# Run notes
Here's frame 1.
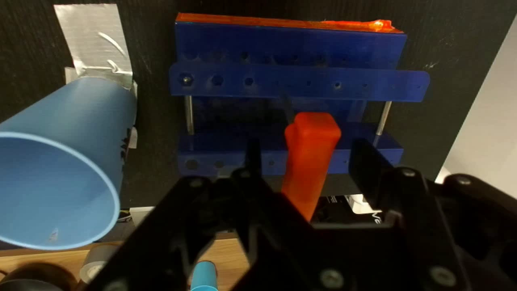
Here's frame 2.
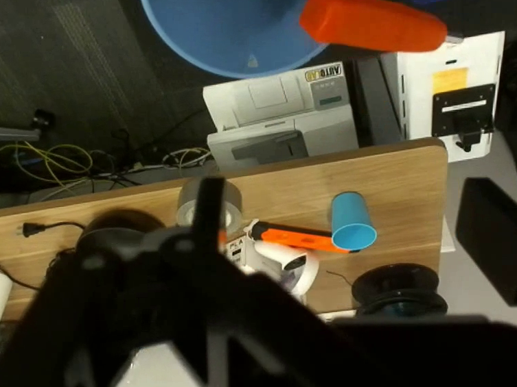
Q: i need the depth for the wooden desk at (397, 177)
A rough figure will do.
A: 820 mm
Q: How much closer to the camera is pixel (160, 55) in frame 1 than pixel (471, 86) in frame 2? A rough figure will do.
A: 827 mm
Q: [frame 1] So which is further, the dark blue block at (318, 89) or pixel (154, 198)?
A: Pixel (154, 198)
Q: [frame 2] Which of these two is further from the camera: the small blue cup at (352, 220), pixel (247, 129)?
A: Pixel (247, 129)
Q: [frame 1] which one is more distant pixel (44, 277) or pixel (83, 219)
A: Pixel (44, 277)
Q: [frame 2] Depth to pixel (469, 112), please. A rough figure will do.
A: 1148 mm
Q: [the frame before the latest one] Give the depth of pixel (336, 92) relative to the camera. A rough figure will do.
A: 223 mm
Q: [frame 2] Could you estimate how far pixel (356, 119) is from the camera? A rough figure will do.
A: 1347 mm
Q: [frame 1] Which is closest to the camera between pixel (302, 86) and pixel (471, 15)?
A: Pixel (302, 86)
